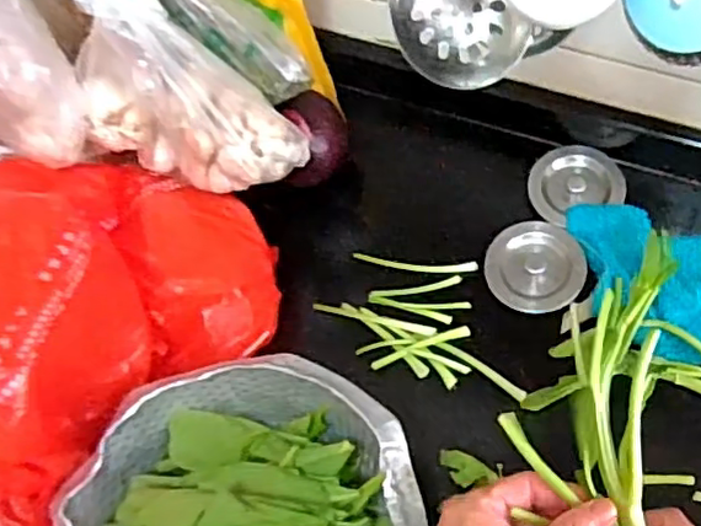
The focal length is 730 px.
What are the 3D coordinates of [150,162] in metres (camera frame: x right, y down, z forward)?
(-0.137, -0.069, 0.617)

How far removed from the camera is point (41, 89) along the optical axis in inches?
22.05

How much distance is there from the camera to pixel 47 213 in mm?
507

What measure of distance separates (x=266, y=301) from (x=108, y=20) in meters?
0.219

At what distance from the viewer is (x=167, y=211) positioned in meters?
0.626

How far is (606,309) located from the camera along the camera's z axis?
0.383 m

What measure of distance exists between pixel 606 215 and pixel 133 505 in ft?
1.449

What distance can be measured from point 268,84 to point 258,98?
0.047m

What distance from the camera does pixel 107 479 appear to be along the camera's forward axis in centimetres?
55.4

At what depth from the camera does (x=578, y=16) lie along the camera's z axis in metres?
0.352

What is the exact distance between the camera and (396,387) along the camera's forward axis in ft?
2.021

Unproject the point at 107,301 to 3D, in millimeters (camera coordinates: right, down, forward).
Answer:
(-148, 30, 534)

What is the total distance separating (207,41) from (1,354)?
10.57 inches

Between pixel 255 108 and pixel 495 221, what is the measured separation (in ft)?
0.925

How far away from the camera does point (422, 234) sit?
76.3 centimetres

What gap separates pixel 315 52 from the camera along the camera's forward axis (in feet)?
2.259

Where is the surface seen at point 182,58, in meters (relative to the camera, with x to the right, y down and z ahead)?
(-0.101, -0.133, 0.560)
